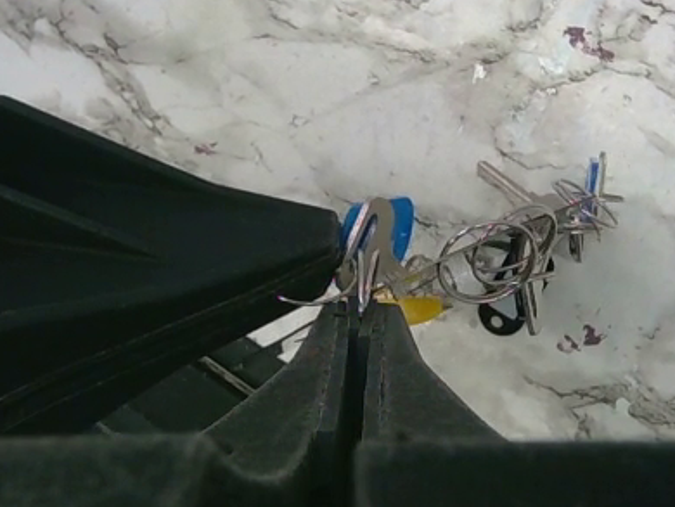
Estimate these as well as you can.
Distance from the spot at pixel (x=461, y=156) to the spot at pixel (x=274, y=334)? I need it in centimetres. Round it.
Estimated: 14 cm.

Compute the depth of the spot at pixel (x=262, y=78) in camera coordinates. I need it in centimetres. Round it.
I'd estimate 36 cm.

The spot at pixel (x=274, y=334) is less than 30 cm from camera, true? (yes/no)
No.

